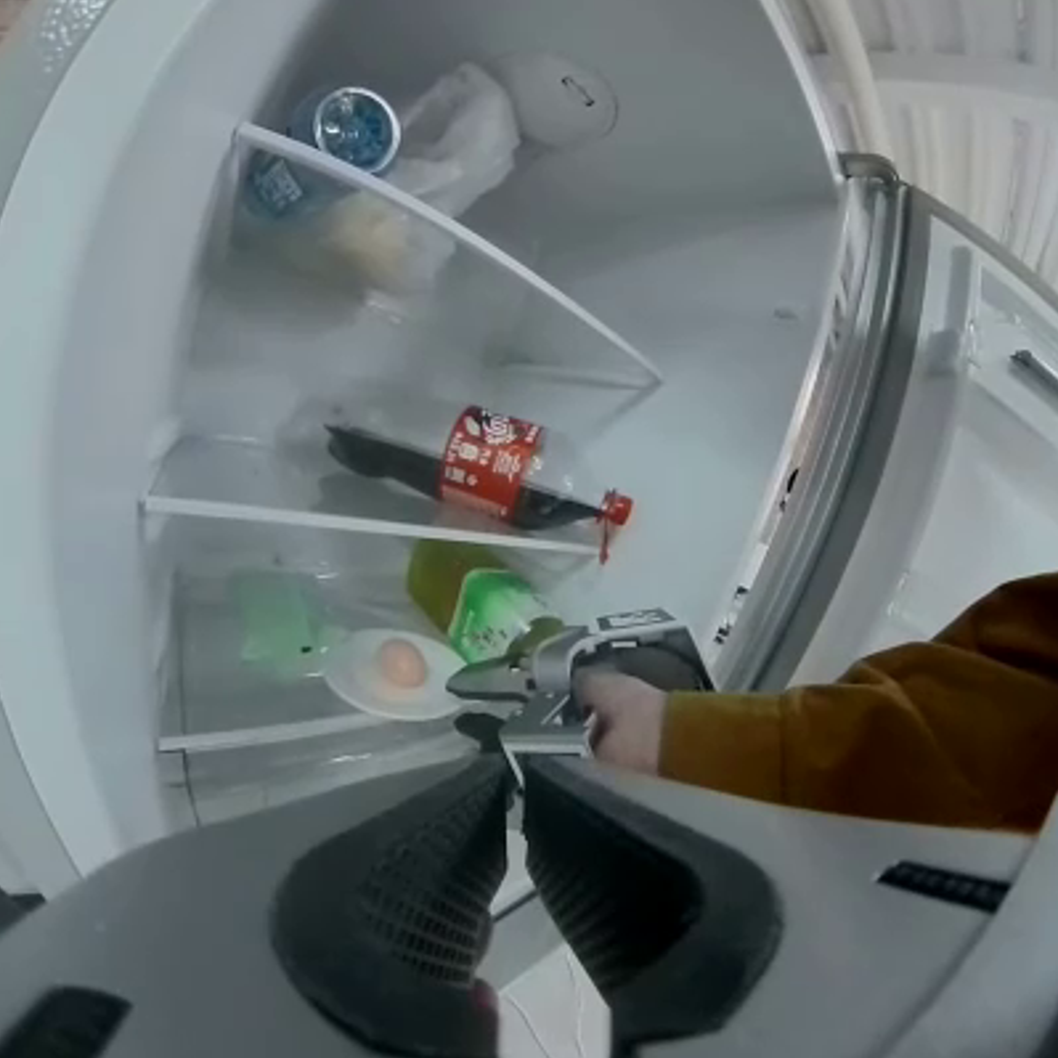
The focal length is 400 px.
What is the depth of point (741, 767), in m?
0.176
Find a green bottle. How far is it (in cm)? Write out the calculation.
Position in the image: (468, 592)
Endpoints: (443, 633), (508, 567)
Size in pixels = sqrt((508 - 443)^2 + (633 - 567)^2) = 93 px
Real size: about 11.3 cm
Distance from the camera = focal length * real size / size in pixels = 400 * 11.3 / 93 = 48.6 cm
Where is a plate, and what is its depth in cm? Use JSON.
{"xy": [351, 664], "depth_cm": 36.5}
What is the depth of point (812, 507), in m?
0.295
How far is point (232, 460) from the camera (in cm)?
39.9
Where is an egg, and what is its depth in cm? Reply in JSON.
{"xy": [404, 669], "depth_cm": 36.5}
